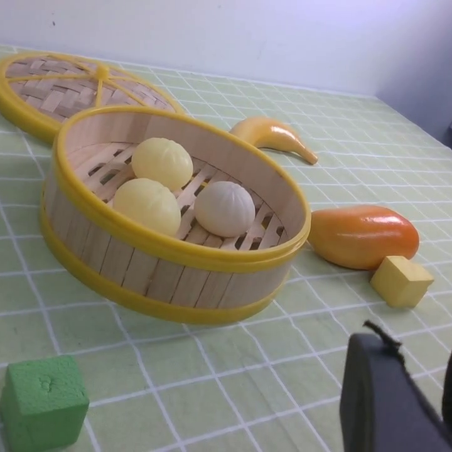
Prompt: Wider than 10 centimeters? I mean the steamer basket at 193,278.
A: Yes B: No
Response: A: Yes

